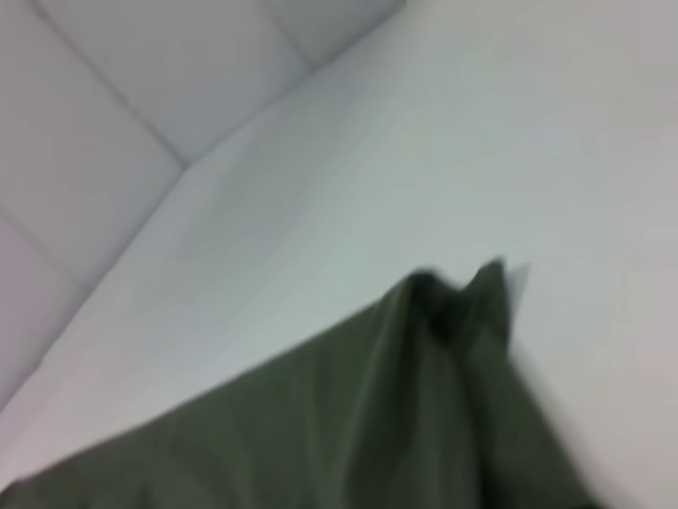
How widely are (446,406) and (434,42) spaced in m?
0.638

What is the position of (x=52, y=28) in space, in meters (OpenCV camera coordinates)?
(-0.598, -0.471, 1.326)

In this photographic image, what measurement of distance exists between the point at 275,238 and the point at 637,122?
40.7cm

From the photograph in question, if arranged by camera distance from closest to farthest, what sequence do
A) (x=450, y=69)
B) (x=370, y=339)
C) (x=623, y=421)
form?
(x=623, y=421) < (x=370, y=339) < (x=450, y=69)

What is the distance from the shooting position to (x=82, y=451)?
598mm

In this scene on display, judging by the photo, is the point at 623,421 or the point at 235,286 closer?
the point at 623,421

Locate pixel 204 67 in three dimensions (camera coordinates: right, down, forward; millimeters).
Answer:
(-286, -390, 1320)

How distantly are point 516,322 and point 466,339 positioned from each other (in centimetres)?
2.8

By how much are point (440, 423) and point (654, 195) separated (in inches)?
6.30

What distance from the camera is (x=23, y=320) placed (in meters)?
1.106

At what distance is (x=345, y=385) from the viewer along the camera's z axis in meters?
0.388

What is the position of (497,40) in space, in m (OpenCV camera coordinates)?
(0.160, -0.228, 0.680)

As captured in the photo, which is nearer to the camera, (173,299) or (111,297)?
(173,299)

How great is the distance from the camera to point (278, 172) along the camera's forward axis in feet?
3.002

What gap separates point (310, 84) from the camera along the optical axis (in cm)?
122.0

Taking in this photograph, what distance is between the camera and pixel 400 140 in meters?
0.659

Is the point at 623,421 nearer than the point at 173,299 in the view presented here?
Yes

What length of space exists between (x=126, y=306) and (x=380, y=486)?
0.727 m

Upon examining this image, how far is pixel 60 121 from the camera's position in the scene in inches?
50.54

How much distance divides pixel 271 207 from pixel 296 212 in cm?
8.9

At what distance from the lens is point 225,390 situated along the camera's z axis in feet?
1.615

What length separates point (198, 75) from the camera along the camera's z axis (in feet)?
4.383

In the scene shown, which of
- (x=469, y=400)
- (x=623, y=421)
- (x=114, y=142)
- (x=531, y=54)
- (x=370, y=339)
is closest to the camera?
(x=623, y=421)
